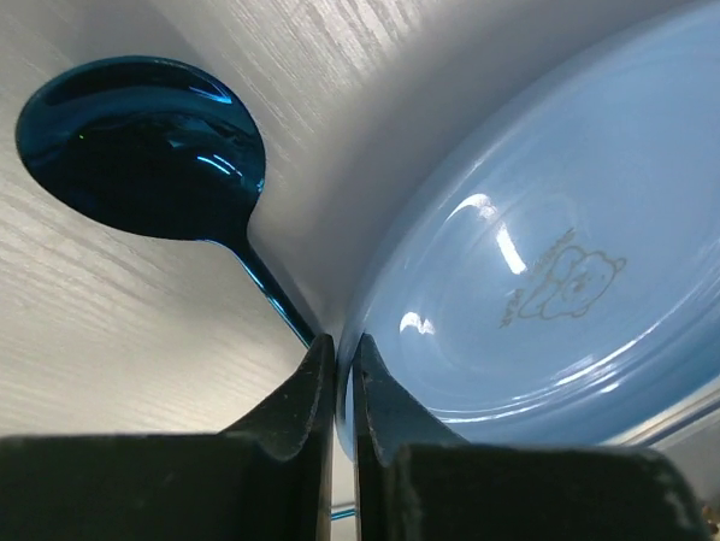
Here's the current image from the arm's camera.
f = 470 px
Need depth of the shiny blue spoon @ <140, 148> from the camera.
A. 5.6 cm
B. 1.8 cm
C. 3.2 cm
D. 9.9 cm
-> D
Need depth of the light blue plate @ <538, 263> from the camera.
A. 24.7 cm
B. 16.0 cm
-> B
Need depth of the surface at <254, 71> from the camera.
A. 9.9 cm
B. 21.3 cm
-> A
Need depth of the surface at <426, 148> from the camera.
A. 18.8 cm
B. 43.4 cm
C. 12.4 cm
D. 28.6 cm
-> C
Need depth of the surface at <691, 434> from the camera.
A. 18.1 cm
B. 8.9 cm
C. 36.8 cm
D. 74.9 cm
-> C
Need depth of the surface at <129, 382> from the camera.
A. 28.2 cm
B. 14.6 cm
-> B
